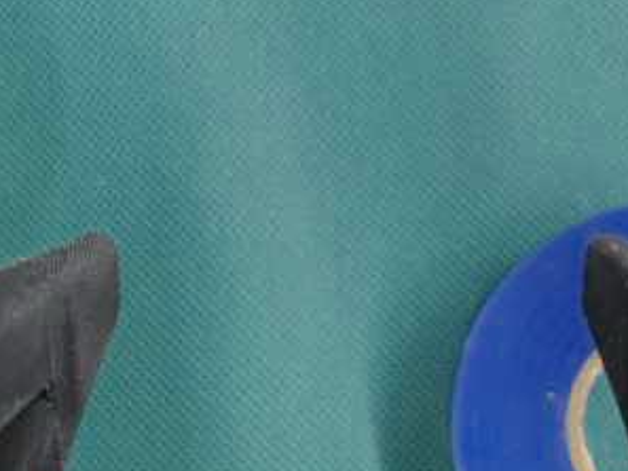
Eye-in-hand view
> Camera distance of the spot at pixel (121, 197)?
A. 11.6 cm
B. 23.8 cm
B.
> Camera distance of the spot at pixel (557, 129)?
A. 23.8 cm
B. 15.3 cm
A.
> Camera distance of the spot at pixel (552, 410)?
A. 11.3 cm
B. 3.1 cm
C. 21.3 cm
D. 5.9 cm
C.
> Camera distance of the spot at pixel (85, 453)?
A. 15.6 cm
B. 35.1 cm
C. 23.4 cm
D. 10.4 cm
C.
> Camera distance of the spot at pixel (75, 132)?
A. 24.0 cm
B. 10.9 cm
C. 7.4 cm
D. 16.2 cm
A.
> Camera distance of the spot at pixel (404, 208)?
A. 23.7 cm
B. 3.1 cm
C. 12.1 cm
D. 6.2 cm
A.
